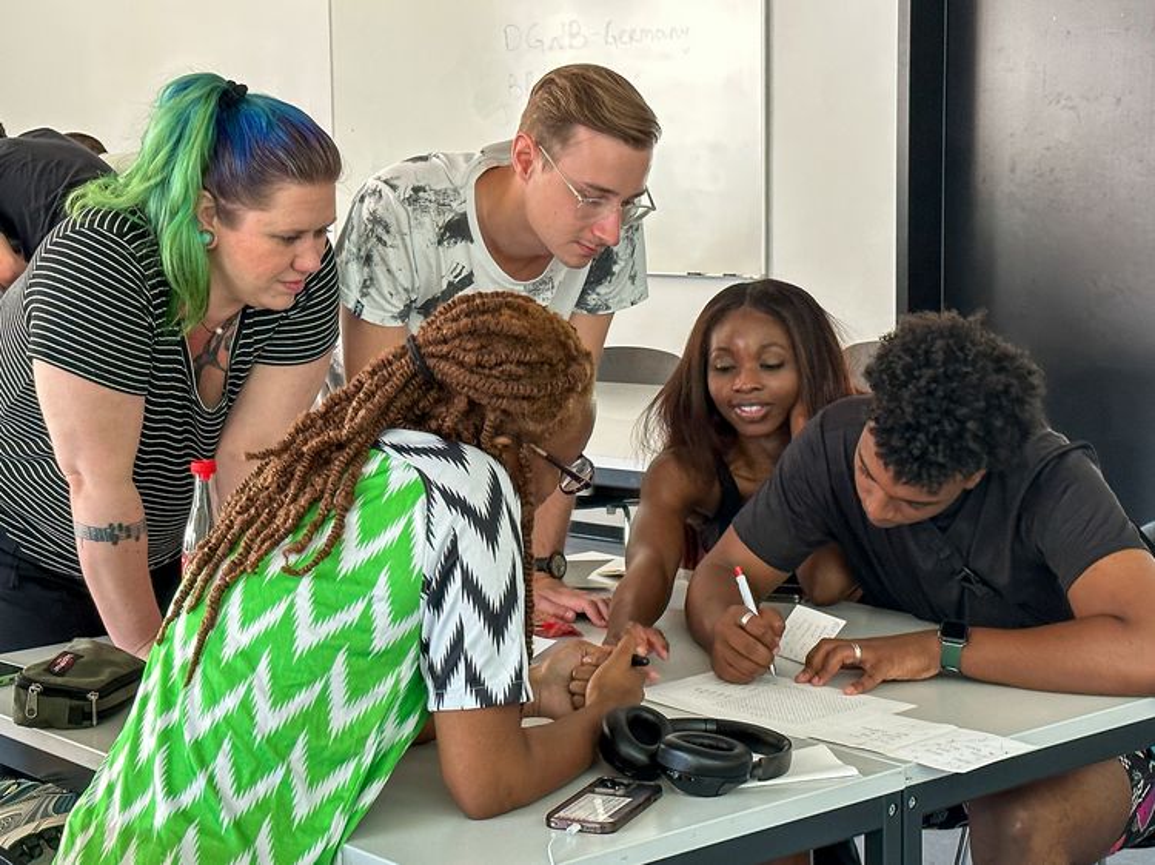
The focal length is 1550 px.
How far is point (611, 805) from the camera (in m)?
1.678
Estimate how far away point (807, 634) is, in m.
2.393
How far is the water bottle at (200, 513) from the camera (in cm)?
213.7
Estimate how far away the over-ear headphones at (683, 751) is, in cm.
175.6
